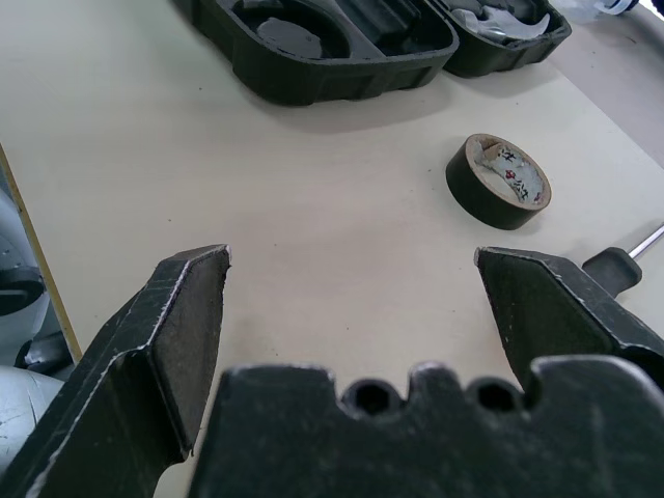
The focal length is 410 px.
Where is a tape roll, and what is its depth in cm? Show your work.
Position in the image: (496, 182)
Edge pixels: (462, 147), (531, 217)
Size in the image = sqrt((531 - 462)**2 + (217 - 147)**2) = 98 px
True size ~ 4.9 cm
Depth = focal length * true size / size in the image = 410 * 4.9 / 98 = 20.5 cm
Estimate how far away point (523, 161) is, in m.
0.225
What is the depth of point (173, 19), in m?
0.208
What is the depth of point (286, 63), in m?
0.175
